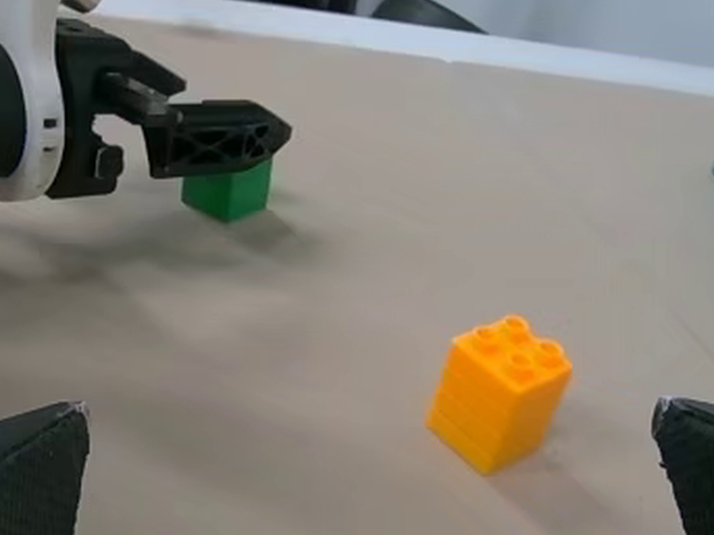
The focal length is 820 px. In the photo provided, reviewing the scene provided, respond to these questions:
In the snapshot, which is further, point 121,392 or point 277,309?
point 277,309

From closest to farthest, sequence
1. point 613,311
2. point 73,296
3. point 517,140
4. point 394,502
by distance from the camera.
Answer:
point 394,502
point 73,296
point 613,311
point 517,140

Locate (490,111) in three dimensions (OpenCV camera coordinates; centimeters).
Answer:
(9.5, -11.2, 61.8)

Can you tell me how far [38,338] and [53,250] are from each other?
0.197 feet

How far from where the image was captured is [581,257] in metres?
0.442

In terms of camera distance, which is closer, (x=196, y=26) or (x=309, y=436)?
(x=309, y=436)

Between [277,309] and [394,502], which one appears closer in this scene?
[394,502]

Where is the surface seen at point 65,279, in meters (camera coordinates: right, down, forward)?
(-0.116, 0.005, 0.322)

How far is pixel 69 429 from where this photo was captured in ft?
0.284

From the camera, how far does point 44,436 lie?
0.080m

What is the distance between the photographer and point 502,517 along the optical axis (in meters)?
0.262

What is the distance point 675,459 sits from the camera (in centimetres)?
9.7

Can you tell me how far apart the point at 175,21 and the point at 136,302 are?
39.1 centimetres

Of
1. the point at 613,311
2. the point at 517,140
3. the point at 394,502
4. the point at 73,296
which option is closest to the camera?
the point at 394,502

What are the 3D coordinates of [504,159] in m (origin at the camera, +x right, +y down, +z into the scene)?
(0.093, -0.068, 0.542)

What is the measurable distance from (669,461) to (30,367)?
0.229 metres

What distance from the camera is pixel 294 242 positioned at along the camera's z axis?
1.273ft

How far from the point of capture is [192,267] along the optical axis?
350 millimetres

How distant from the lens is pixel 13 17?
275 mm

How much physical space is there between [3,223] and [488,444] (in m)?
0.223

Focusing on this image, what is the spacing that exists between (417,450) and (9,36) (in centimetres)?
19.7

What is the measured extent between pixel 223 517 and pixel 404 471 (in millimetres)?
66

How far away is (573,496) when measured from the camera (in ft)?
0.909
